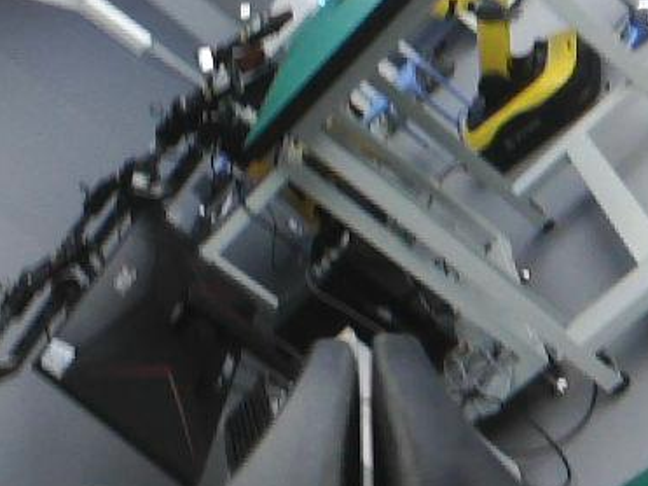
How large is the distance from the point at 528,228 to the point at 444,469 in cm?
318.7

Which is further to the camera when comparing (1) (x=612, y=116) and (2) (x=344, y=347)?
(1) (x=612, y=116)

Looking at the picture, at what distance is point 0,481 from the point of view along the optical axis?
2.398 meters

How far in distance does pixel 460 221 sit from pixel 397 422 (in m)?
3.086

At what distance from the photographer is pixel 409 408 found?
9.6 cm

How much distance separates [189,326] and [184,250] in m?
0.343

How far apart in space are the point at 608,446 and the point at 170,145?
145.4 cm

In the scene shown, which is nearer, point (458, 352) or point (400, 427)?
point (400, 427)

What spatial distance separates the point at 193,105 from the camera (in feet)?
8.195

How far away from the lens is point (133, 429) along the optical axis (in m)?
1.809

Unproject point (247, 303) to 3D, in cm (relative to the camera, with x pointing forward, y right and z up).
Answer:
(229.9, -20.1, -15.7)

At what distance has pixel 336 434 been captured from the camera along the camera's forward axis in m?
0.092

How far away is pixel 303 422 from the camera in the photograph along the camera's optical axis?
0.095 metres

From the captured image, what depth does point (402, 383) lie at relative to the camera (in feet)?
0.335

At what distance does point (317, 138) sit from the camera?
2137 millimetres

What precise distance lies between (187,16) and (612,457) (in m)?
5.819

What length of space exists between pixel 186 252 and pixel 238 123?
1.297 ft

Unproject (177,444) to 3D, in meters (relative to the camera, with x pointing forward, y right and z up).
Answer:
(1.855, -0.304, -0.417)

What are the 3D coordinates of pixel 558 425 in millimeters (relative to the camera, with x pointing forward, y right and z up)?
(2135, 570, -443)

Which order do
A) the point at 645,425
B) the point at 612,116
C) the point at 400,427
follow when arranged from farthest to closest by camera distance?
the point at 612,116 > the point at 645,425 > the point at 400,427

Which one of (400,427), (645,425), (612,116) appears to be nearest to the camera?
(400,427)

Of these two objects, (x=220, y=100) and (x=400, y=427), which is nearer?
(x=400, y=427)

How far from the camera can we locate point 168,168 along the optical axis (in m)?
2.624
